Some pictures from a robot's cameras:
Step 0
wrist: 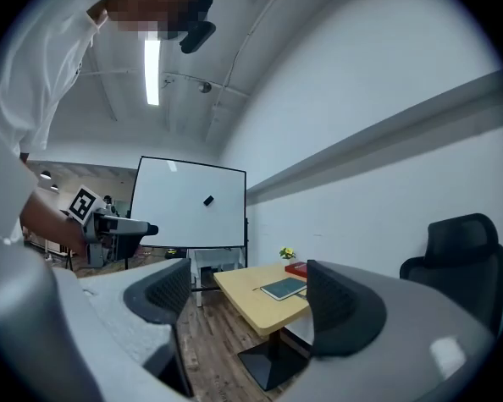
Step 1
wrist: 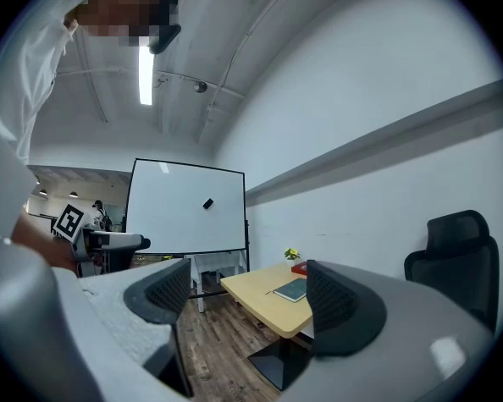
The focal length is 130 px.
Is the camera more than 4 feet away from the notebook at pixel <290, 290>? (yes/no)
No
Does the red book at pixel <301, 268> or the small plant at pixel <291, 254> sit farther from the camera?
small plant
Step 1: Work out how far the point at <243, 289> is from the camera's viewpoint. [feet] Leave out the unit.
2.1
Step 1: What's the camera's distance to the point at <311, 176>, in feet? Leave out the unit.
3.1
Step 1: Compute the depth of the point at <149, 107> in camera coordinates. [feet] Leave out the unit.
6.3
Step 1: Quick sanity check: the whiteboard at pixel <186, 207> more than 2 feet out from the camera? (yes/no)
Yes
